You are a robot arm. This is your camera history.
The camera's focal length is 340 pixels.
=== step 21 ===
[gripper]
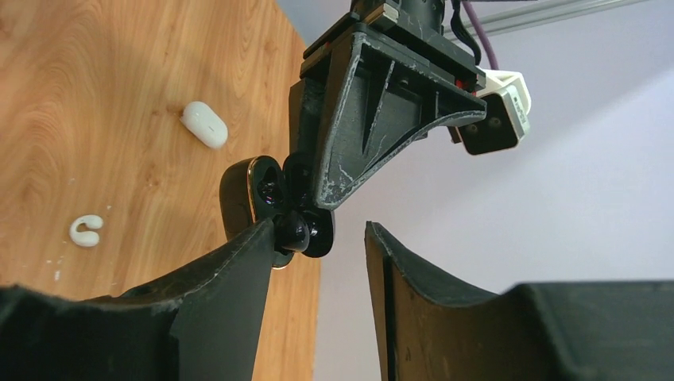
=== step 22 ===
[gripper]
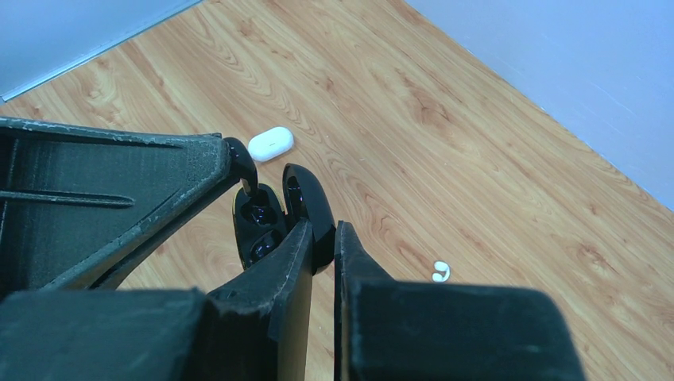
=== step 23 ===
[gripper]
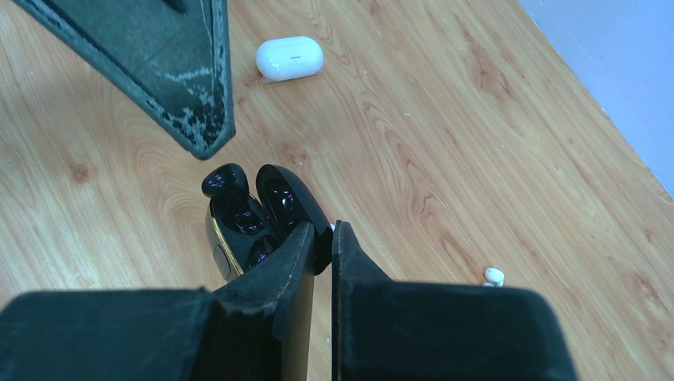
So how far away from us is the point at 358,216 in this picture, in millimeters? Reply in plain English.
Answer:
From the viewpoint of this photo, the point at 358,216 is 316 mm away.
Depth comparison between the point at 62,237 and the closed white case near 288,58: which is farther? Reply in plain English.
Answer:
For the point at 62,237 versus the closed white case near 288,58, the deeper object is the closed white case near 288,58.
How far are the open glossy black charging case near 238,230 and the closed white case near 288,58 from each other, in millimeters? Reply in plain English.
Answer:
The distance separating the open glossy black charging case near 238,230 and the closed white case near 288,58 is roughly 229 mm.
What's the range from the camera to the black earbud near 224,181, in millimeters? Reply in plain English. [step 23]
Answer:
The camera's distance to the black earbud near 224,181 comes out to 138 mm.
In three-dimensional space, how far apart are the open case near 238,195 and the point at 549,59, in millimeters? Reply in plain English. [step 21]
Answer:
Straight-line distance, the open case near 238,195 to the point at 549,59: 762 mm.
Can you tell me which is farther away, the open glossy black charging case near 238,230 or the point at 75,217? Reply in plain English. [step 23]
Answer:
In terms of distance to the camera, between the open glossy black charging case near 238,230 and the point at 75,217 the larger belongs to the point at 75,217.
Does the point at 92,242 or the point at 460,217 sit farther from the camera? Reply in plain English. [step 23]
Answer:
Comparing the point at 92,242 with the point at 460,217, the object at greater depth is the point at 460,217.
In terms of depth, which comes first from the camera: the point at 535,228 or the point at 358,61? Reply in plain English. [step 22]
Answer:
Measured from the camera, the closer of the point at 535,228 and the point at 358,61 is the point at 535,228.
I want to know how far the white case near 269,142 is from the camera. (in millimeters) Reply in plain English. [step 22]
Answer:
By my estimate, the white case near 269,142 is 487 mm from the camera.
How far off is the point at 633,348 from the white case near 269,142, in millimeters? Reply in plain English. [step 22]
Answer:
The direct distance between the white case near 269,142 and the point at 633,348 works out to 543 mm.
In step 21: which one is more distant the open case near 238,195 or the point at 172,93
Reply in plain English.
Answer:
Between the open case near 238,195 and the point at 172,93, the one lying at greater depth is the point at 172,93.
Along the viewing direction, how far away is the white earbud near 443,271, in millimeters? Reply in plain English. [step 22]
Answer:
The distance between the lens and the white earbud near 443,271 is 447 mm.
